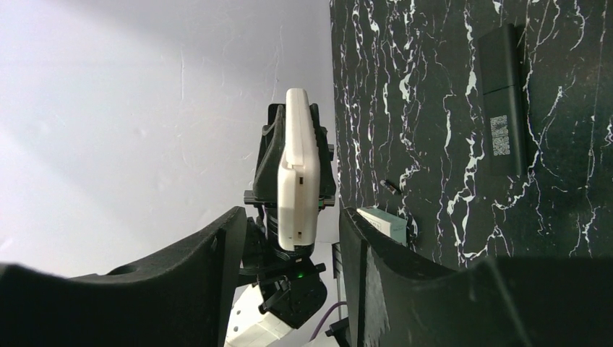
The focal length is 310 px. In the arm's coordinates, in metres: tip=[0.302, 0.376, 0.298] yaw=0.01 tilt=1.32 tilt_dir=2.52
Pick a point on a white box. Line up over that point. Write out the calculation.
White box: at (390, 224)
Spot straight below the gripper: (303, 212)
Error right in the picture ≈ -0.272 m, ignoring height (the point only appears right of the landing spot because of the viewpoint)
Error up in the picture ≈ -0.152 m
Picture right, in the arm's axes = (cos(yaw), sin(yaw)) = (cos(0.01), sin(0.01)) = (1.000, 0.010)
Picture up, in the arm's axes = (-sin(yaw), cos(yaw)) = (-0.010, 1.000)
Move = error right · picture right + error up · picture up = -0.272 · (1.000, 0.010) + (-0.152) · (-0.010, 1.000) = (-0.270, -0.155) m
Target = tip + move = (0.302, 0.376) + (-0.270, -0.155) = (0.032, 0.221) m
Length of the move = √((-0.270)² + (-0.155)²) = 0.311 m
Lined up to begin with (within 0.02 m)? 0.311 ≥ 0.02, so no
